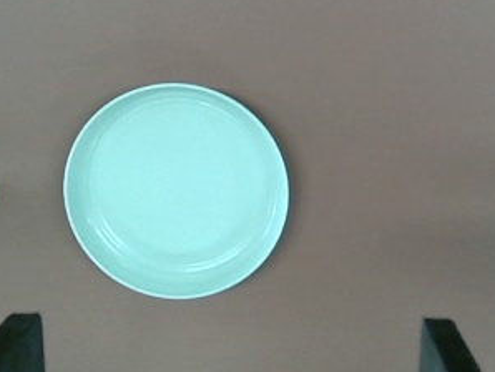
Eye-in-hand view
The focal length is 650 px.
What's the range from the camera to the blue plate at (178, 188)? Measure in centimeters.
Looks like 58.7 centimeters.
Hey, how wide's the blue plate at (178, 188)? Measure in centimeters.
It's about 19.9 centimeters across.
